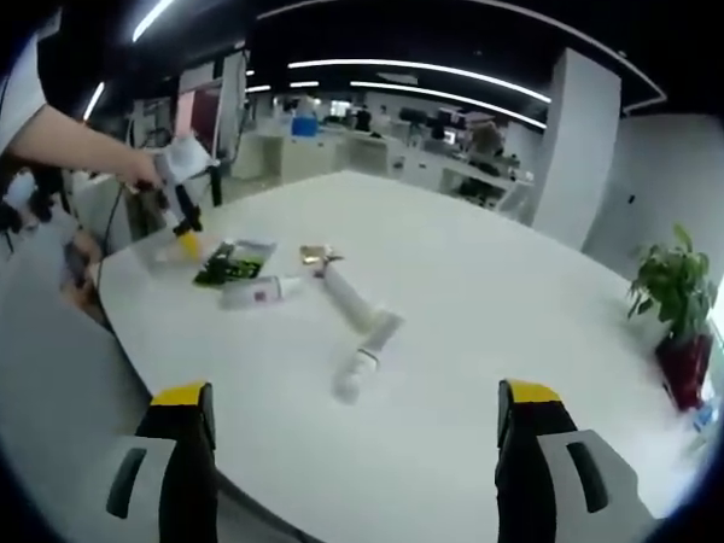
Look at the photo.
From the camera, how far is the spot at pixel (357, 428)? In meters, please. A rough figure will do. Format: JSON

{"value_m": 0.22}

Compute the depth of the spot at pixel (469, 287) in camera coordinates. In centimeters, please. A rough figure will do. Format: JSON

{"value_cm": 47}

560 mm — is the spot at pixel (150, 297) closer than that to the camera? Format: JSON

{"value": true}

